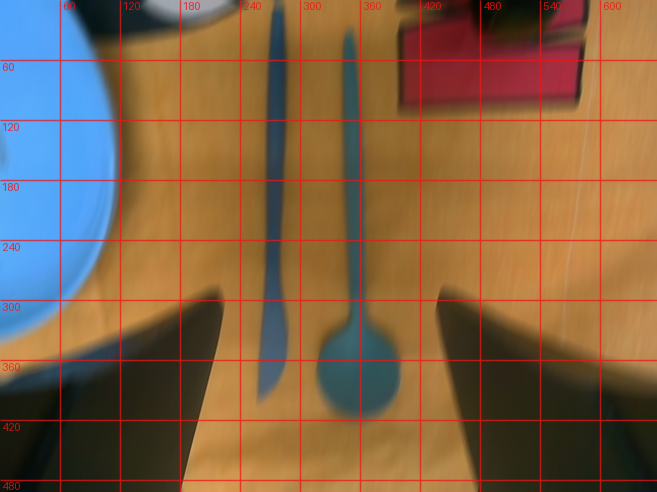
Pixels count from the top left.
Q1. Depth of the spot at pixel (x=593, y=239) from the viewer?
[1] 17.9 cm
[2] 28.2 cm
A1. 1

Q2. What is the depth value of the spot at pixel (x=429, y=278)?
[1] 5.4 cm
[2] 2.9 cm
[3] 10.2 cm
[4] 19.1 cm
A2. 4

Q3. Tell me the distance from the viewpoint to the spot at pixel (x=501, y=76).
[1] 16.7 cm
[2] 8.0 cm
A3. 1

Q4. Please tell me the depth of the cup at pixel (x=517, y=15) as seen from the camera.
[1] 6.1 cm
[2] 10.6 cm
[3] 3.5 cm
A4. 2

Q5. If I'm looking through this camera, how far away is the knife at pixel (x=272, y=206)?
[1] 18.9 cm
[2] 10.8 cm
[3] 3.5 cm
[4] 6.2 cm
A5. 1

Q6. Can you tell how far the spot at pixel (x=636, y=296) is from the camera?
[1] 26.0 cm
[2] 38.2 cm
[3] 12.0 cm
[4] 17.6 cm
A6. 4

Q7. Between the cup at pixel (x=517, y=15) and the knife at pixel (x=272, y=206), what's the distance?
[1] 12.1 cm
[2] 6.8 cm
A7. 1

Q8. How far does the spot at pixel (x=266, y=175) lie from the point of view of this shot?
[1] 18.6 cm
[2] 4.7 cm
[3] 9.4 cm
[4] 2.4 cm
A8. 1

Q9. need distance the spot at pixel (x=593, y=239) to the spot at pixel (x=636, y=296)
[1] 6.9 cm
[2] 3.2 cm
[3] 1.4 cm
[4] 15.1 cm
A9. 2

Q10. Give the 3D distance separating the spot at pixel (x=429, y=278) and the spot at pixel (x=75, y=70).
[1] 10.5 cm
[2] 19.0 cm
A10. 2

